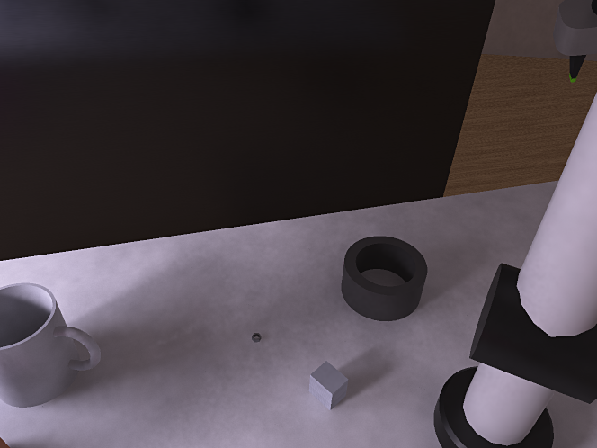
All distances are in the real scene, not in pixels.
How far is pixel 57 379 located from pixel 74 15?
1.968ft

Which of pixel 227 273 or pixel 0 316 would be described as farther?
pixel 227 273

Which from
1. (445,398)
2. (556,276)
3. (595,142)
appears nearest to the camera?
(595,142)

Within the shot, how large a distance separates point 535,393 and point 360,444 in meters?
0.18

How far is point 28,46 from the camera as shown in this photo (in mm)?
857

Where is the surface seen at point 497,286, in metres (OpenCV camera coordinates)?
(0.156, 0.049, 0.387)

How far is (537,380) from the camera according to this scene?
1.271 ft

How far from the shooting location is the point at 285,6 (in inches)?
35.98

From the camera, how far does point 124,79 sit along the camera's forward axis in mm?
930

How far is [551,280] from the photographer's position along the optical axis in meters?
0.35

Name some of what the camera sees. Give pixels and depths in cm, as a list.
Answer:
- block [328, 385]: 51.7 cm
- mug [31, 358]: 49.1 cm

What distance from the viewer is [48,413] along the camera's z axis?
52.5 cm

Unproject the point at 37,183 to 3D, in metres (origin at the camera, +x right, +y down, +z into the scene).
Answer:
(-0.510, -0.078, 1.020)

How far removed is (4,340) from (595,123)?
58.3 cm

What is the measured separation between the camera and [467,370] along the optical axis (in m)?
0.53

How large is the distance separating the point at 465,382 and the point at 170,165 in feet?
2.49

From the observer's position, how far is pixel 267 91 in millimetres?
1012

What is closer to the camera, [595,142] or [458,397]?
[595,142]
